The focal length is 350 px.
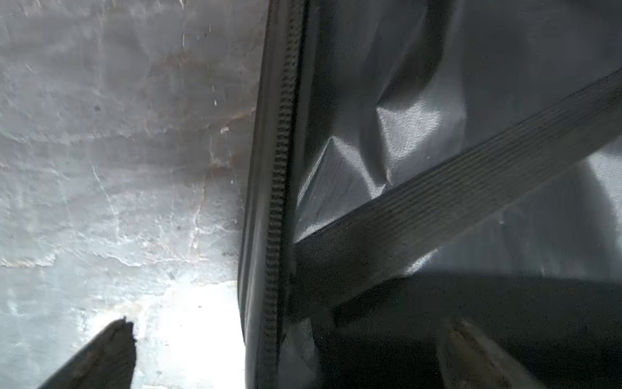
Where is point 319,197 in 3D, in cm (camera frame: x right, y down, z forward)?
(0.4, 0.1, 20.6)

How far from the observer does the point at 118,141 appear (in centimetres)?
17.2

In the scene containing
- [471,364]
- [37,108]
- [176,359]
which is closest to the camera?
[471,364]

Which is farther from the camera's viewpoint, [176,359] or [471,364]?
[176,359]

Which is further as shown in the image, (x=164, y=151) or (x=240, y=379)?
(x=240, y=379)

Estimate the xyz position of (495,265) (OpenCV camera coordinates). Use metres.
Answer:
(0.115, 0.040, 0.238)

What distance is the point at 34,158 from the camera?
0.162 meters

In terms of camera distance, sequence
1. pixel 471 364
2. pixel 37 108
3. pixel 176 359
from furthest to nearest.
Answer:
pixel 176 359 → pixel 37 108 → pixel 471 364

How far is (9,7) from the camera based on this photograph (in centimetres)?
14.9

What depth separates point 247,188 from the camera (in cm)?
19.5

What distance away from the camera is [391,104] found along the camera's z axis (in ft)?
0.682

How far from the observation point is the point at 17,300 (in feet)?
0.556

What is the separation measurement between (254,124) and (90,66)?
8.7 centimetres

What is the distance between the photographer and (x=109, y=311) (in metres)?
0.183

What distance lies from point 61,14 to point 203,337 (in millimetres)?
171

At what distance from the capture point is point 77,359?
3.32 inches

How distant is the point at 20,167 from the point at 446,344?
0.630ft

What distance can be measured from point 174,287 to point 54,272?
5.8 cm

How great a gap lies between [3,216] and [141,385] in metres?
0.105

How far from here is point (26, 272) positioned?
169mm

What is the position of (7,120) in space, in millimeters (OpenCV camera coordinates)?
(-145, -33, 156)

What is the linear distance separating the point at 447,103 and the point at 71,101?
0.677 feet
